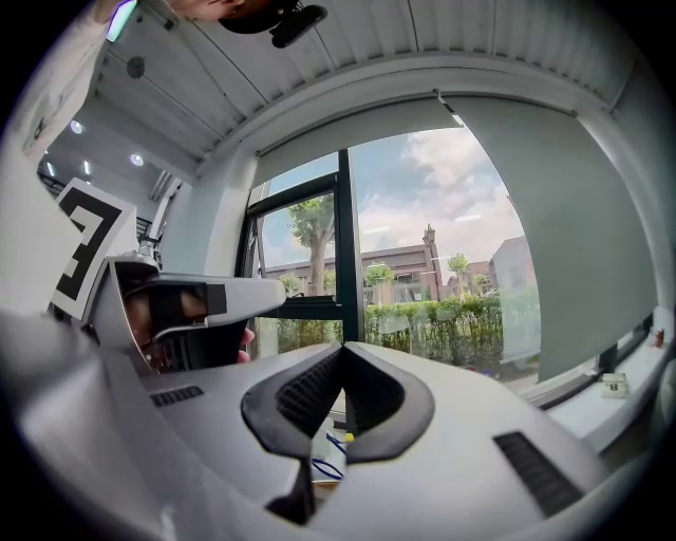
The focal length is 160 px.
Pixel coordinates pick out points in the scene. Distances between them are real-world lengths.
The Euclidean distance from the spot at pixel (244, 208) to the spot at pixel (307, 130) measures 881 millimetres.
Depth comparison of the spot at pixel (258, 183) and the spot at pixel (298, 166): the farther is the spot at pixel (258, 183).
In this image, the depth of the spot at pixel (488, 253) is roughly 556 millimetres.
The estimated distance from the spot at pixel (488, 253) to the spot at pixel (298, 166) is 1282 millimetres.
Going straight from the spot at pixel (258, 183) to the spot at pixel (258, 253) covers 618 millimetres.
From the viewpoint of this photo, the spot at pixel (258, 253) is 1210 millimetres away.
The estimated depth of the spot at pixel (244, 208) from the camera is 1204 millimetres.
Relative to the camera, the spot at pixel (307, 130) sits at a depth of 1122 millimetres.
